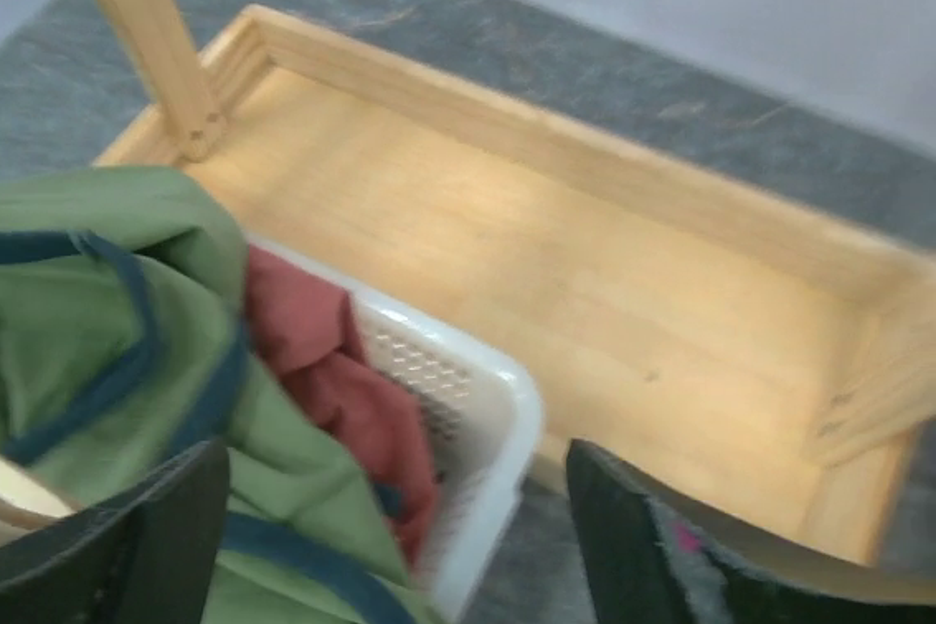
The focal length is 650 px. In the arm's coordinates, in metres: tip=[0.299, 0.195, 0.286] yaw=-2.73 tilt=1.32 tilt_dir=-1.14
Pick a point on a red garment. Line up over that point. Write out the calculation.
Red garment: pixel (327, 387)
Spot straight below the gripper: (435, 572)
Gap right in the picture ~ -0.055 m
Gap up in the picture ~ 0.098 m
Picture right, in the arm's axes = (cos(yaw), sin(yaw)) = (cos(-2.73), sin(-2.73)) = (-0.916, -0.400)
Picture up, in the arm's axes = (-sin(yaw), cos(yaw)) = (0.400, -0.916)
Move = gap right * picture right + gap up * picture up = -0.055 * (-0.916, -0.400) + 0.098 * (0.400, -0.916) = (0.090, -0.068) m
Target = tip + move = (0.299, 0.195) + (0.090, -0.068) = (0.389, 0.127) m
Length of the move = sqrt(0.090**2 + (-0.068)**2) = 0.113 m
Lined up to begin with (within 0.02 m)? 0.113 >= 0.02, so no
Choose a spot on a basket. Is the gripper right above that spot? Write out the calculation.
Basket: pixel (474, 401)
Spot straight below the gripper: (435, 572)
Gap right in the picture ~ 0.024 m
Gap up in the picture ~ 0.097 m
Picture right, in the arm's axes = (cos(yaw), sin(yaw)) = (cos(-2.73), sin(-2.73)) = (-0.916, -0.400)
Picture up, in the arm's axes = (-sin(yaw), cos(yaw)) = (0.400, -0.916)
Move = gap right * picture right + gap up * picture up = 0.024 * (-0.916, -0.400) + 0.097 * (0.400, -0.916) = (0.017, -0.098) m
Target = tip + move = (0.299, 0.195) + (0.017, -0.098) = (0.316, 0.097) m
Length of the move = sqrt(0.017**2 + (-0.098)**2) = 0.099 m
Lined up (within 0.02 m)? 0.099 >= 0.02, so no
